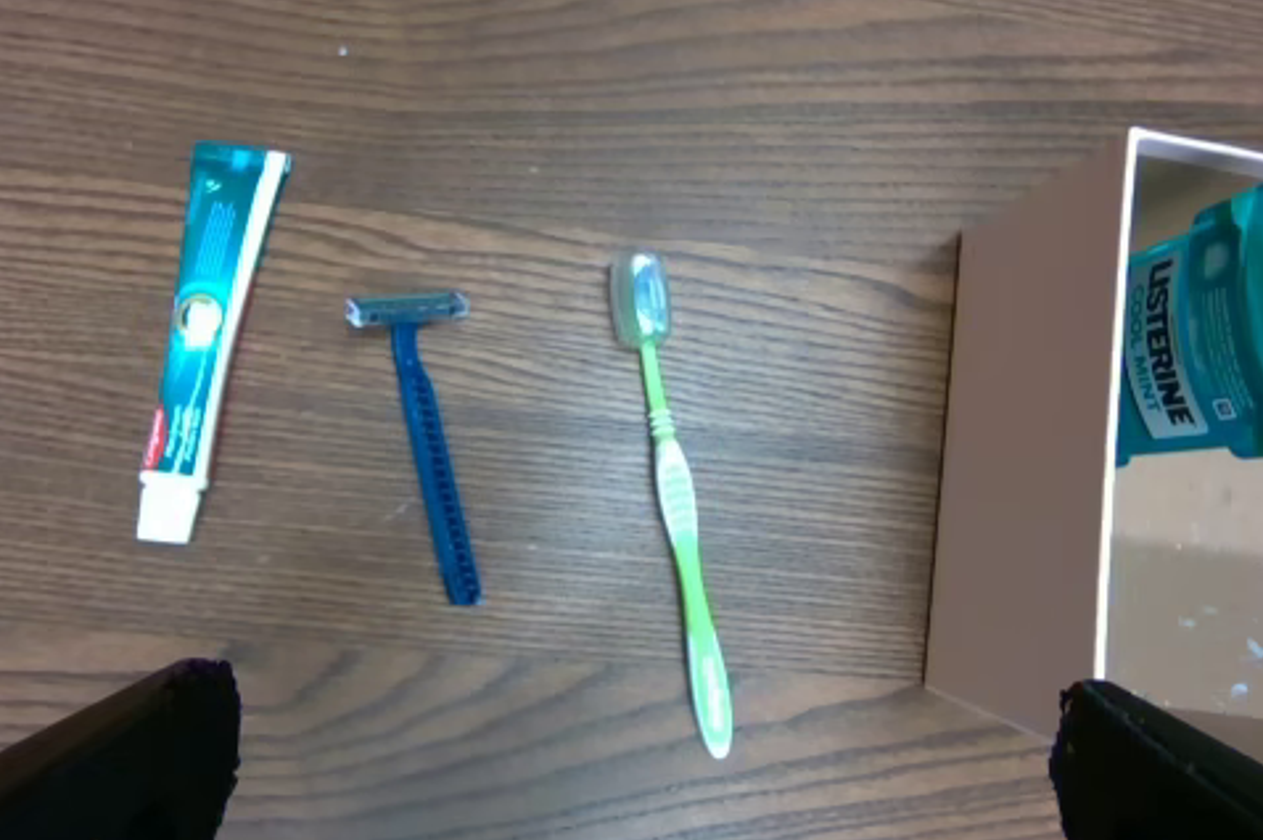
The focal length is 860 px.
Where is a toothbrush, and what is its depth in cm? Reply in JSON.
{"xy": [635, 273], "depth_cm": 31.3}
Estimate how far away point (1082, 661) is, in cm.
24.3
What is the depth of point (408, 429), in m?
0.31
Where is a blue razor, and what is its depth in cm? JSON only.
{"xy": [395, 313], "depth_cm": 30.2}
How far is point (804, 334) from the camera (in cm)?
34.1
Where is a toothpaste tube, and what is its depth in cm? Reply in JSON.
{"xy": [236, 170], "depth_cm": 31.0}
